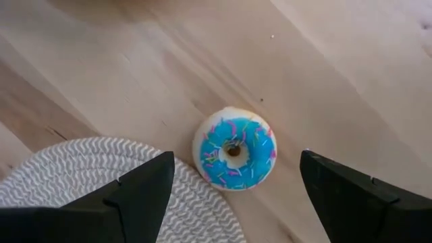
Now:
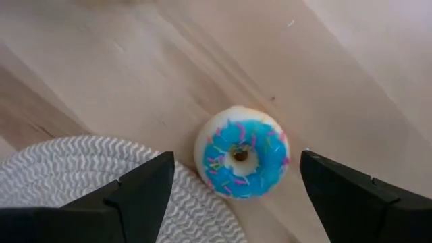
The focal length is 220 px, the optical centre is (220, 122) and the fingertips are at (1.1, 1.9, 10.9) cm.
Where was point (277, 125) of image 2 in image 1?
[265, 122]
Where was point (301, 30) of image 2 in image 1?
[284, 41]
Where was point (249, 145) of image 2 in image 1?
[240, 140]
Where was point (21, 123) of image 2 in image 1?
[37, 126]
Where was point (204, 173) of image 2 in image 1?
[201, 167]
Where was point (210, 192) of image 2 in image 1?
[207, 185]
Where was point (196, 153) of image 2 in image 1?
[194, 149]
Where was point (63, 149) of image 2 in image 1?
[75, 149]
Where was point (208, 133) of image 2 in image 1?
[204, 130]
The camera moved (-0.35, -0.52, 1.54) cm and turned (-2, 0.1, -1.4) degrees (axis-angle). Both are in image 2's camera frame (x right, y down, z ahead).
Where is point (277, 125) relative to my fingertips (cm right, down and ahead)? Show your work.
Same point in image 1: (265, 122)
Lens distortion: small, but there's too little parallax to triangulate reliably
Depth ≈ 11.3 cm
Right of the camera = (x - centre x) × depth / focal length = (277 - 220) × 11.3 / 220 = 2.9 cm
Down from the camera = (y - centre y) × depth / focal length = (125 - 122) × 11.3 / 220 = 0.2 cm
Offset = (right, down, depth) - fingertips = (2.9, 0.2, 11.3) - (1.1, 1.9, 10.9) = (1.8, -1.7, 0.4) cm
If I closed now, would that point be between the fingertips? maybe
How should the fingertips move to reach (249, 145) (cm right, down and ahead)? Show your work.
Same point in image 1: (240, 140)
Lens distortion: small
With the camera's turn undone = (240, 140) rotated by (2, -0.1, 1.4) degrees = (239, 133)
Parallax in y = 133 - 145 = -12 px
Pixels from centre = 133 - 122 = 11 px
Depth = (focal length × move down - pixels from centre × move ahead) / parallax = (220 × (-0.52) - 11 × 1.54) / (-12) = (-114.4 - 16.94) / (-12) = -131.34 / (-12) = 10.9 cm
Right of the camera = (x - centre x) × depth / focal length = (249 - 220) × 10.9 / 220 = 1.4 cm
Down from the camera = (y - centre y) × depth / focal length = (145 - 122) × 10.9 / 220 = 1.1 cm
Offset = (right, down, depth) - fingertips = (1.4, 1.1, 10.9) - (1.1, 1.9, 10.9) = (0.3, -0.8, 0.0) cm
If I closed now, would that point be between the fingertips? yes
